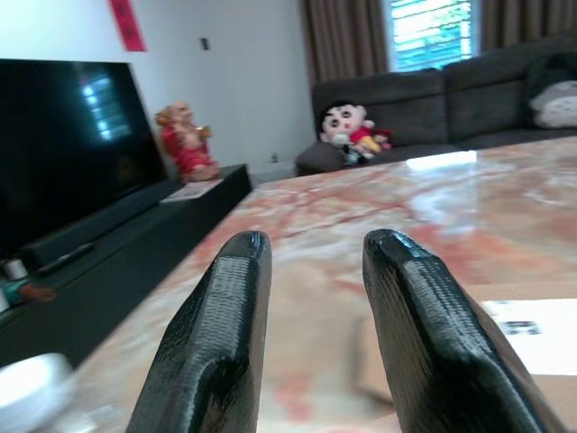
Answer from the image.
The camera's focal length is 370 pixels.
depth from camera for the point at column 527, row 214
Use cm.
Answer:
Close to 48.9 centimeters.
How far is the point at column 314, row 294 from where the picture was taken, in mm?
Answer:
It's 416 millimeters away.
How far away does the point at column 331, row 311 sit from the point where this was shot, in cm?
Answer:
The depth is 37.9 centimeters.
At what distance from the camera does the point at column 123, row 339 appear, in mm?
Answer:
Maybe 423 millimeters.
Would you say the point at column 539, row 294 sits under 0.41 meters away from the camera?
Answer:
yes
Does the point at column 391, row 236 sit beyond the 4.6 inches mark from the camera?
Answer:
no
